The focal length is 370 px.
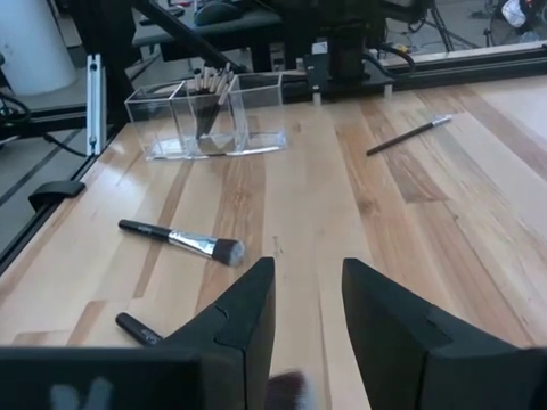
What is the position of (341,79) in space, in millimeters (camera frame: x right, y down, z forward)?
(102, -189, 557)

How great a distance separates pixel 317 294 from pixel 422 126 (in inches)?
11.30

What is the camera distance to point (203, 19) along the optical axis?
2.939 ft

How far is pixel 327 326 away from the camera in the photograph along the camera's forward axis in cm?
24.0

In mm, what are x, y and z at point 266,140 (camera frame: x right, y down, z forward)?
(-9, -77, 445)

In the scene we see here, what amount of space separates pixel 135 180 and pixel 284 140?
0.602 feet

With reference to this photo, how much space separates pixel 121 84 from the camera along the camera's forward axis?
559mm

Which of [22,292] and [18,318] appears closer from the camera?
[18,318]

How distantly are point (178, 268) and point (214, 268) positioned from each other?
31mm

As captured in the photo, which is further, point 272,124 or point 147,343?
point 272,124

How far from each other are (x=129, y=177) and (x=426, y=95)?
0.427 metres

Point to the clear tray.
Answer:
[206,114]

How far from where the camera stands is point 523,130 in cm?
41.9

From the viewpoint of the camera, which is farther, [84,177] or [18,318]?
[84,177]

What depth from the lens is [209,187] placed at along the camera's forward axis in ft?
1.308

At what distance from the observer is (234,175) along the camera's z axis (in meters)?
0.413

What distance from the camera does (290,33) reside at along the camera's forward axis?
87.8cm

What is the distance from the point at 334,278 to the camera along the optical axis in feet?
0.893
